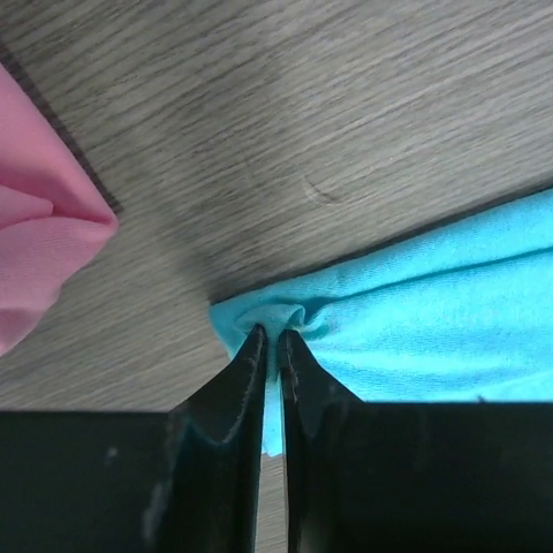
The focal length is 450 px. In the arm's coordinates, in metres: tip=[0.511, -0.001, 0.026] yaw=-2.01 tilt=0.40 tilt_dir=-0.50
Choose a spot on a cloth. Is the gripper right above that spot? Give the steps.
Cloth: at (12, 218)
Spot straight below the gripper: (275, 322)
Gap right in the image ~ -0.068 m
Gap up in the image ~ 0.045 m
Image right, in the arm's axes = (cos(yaw), sin(yaw)) = (cos(-2.01), sin(-2.01)) = (-0.425, -0.905)
Image up, in the arm's axes = (-sin(yaw), cos(yaw)) = (0.905, -0.425)
Move = gap right * image right + gap up * image up = -0.068 * (-0.425, -0.905) + 0.045 * (0.905, -0.425) = (0.070, 0.042) m
New position = tip + move = (0.511, -0.001) + (0.070, 0.042) = (0.581, 0.041) m
Distance to move = sqrt(0.070**2 + 0.042**2) = 0.082 m
Lined up (within 0.02 m)? 0.082 >= 0.02, so no
